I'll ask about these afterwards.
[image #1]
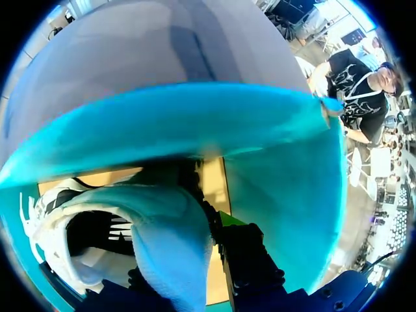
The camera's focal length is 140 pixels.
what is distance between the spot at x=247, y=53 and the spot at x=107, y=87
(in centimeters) The real-world distance between the spot at x=247, y=53 and the spot at x=107, y=87 is approximately 23.9 centimetres.
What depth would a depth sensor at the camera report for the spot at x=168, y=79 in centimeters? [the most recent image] Relative to the camera, the spot at x=168, y=79 sits at a depth of 15.9 centimetres.
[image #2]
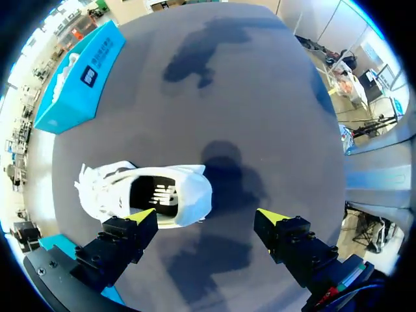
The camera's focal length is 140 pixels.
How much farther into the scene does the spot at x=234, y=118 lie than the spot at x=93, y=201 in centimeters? The spot at x=234, y=118 is more remote from the camera than the spot at x=93, y=201 by 8.2 centimetres.
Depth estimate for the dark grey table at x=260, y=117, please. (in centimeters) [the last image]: Measured from the camera, the dark grey table at x=260, y=117 is 23.7 centimetres away.
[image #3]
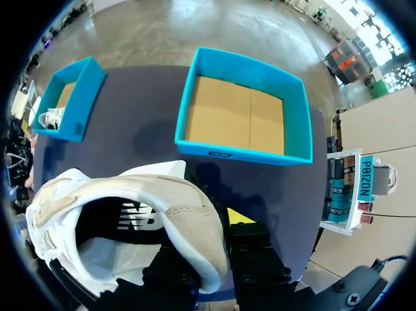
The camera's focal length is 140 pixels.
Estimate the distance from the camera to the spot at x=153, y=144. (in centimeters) The spot at x=153, y=144 appears at a camera distance of 39.7 centimetres.
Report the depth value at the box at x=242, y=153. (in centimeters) The box at x=242, y=153 has a depth from the camera of 29.5 centimetres.
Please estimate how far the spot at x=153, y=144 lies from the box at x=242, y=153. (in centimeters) The 3D distance between the spot at x=153, y=144 and the box at x=242, y=153 comes to 26.6 centimetres.
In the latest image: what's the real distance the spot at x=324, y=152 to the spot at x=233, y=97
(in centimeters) The segment joining the spot at x=324, y=152 and the spot at x=233, y=97 has a length of 51.5 centimetres.
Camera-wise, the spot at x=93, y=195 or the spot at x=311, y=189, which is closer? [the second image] When the spot at x=93, y=195 and the spot at x=311, y=189 are compared by distance to the camera, the closer is the spot at x=93, y=195.
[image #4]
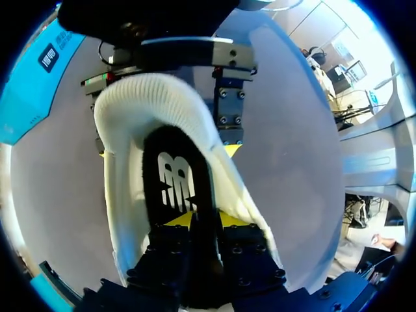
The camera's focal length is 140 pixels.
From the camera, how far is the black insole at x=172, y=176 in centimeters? The distance from the camera to the black insole at x=172, y=176 is 11.0 centimetres.
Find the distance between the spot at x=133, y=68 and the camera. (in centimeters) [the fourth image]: From the lens, the spot at x=133, y=68 is about 7.3 centimetres away.
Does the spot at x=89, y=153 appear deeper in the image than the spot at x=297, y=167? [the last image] no
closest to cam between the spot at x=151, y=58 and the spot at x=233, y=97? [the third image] Between the spot at x=151, y=58 and the spot at x=233, y=97, the one closer to the camera is the spot at x=233, y=97.
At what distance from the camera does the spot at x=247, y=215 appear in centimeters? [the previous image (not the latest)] The range from the camera to the spot at x=247, y=215 is 40.7 centimetres.
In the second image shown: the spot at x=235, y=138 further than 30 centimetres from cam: no
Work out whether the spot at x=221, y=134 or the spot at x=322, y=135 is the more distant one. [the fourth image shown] Seen from the camera, of the spot at x=221, y=134 and the spot at x=322, y=135 the further one is the spot at x=322, y=135.
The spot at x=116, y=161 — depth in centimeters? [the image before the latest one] In camera coordinates, the spot at x=116, y=161 has a depth of 37.3 centimetres.
